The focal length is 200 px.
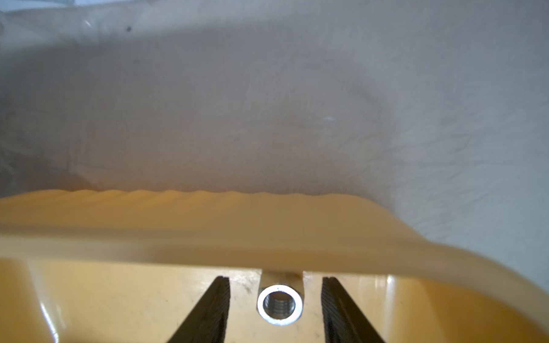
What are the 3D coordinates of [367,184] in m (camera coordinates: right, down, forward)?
(0.047, 0.006, 0.103)

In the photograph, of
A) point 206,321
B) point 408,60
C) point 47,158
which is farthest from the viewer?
point 47,158

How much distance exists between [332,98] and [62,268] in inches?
7.22

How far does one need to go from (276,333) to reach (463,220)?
12.0 cm

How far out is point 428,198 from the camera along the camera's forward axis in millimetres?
102

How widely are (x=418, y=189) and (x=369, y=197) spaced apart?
2.4 cm

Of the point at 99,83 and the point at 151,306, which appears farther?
the point at 151,306

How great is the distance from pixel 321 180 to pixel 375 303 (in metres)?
0.075

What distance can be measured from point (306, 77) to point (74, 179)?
13.8 centimetres

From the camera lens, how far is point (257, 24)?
0.300 feet

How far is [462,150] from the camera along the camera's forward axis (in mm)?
96

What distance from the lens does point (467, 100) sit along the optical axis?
9.1 centimetres

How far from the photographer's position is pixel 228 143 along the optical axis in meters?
0.104

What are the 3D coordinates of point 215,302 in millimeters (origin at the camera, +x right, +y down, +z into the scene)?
(-22, 46, 76)

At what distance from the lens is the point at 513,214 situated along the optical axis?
0.330 ft

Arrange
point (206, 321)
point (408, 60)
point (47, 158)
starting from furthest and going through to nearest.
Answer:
point (47, 158)
point (408, 60)
point (206, 321)

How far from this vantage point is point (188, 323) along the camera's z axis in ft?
0.220

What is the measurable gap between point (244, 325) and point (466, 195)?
0.141 metres

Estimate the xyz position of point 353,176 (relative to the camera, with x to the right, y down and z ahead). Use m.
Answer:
(0.040, 0.002, 0.103)

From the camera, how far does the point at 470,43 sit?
86mm

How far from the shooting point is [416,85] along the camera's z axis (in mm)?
91

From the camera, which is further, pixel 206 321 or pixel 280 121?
pixel 280 121

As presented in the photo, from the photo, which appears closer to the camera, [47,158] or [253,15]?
[253,15]
